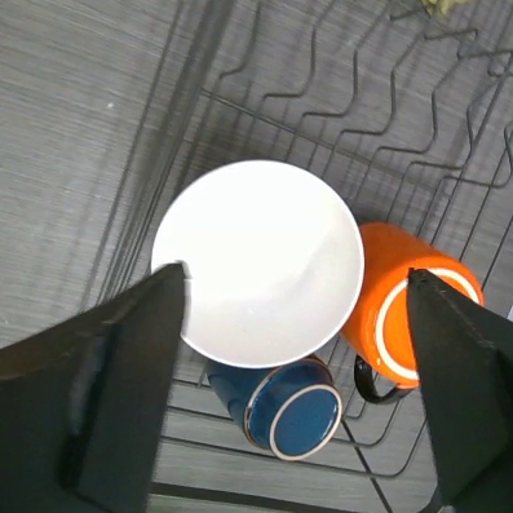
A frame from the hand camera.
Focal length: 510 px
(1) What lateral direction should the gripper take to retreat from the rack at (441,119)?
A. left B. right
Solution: A. left
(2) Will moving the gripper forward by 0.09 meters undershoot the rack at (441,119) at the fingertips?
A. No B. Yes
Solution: B. Yes
